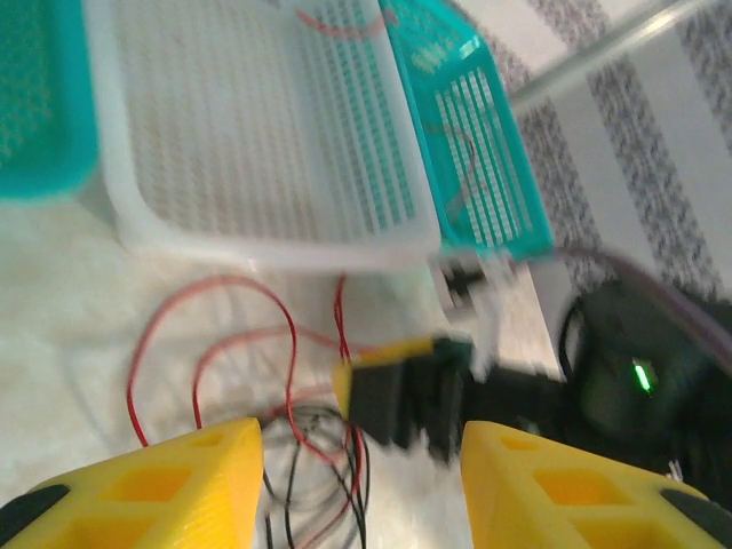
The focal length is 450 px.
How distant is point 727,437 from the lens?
20.1cm

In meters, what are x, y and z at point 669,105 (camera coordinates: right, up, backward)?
(0.485, 0.269, -0.692)

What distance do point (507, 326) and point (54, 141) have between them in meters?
0.588

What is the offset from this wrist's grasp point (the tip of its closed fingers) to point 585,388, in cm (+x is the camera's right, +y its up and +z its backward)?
(11.2, -2.1, -12.9)

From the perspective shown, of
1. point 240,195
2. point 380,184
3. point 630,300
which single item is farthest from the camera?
point 380,184

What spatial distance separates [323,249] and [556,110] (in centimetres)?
71.6

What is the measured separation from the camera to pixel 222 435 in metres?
0.082

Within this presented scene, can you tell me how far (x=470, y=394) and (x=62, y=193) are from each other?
235 millimetres

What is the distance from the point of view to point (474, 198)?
2.092 ft

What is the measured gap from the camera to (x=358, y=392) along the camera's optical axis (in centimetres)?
28.6

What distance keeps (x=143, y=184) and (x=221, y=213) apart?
0.200ft

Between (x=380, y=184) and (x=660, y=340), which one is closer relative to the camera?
(x=660, y=340)

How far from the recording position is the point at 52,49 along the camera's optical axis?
0.207m

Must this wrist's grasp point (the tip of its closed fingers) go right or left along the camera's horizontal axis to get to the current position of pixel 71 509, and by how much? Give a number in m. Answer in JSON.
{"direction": "left", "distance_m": 0.039}

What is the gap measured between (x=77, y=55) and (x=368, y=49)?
28.8 centimetres

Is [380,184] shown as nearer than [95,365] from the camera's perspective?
No

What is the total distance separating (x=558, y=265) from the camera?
0.801 meters

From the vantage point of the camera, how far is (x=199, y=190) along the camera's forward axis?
0.349 metres

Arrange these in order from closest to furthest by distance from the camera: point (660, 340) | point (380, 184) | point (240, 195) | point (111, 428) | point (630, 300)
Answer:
point (660, 340) → point (630, 300) → point (111, 428) → point (240, 195) → point (380, 184)

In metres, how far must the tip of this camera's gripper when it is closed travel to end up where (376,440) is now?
0.197

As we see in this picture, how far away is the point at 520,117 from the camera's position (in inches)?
33.88

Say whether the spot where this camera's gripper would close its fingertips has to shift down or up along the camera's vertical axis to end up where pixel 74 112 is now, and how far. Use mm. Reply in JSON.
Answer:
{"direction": "up", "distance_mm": 108}

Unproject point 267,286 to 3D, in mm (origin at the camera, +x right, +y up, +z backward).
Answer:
(-76, -7, -375)

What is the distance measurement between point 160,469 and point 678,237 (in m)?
0.807

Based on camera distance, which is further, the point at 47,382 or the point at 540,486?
the point at 47,382

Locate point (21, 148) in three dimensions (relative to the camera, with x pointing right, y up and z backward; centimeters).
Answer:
(-16.3, 6.3, -21.5)

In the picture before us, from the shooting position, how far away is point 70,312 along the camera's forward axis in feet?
0.878
